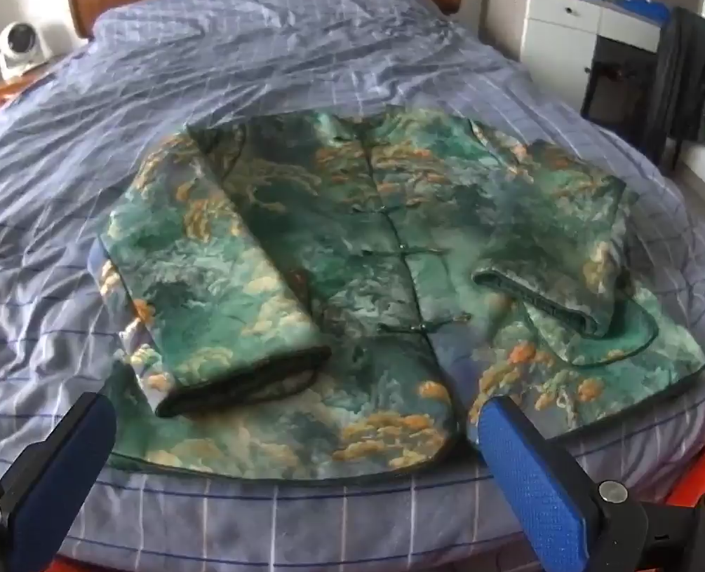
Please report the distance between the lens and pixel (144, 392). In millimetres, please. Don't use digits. Two hundred eighty-three millimetres
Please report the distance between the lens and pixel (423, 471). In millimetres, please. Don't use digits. Two hundred eighty-five millimetres
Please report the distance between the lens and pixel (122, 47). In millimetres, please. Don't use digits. One thousand one hundred seventy-two millimetres
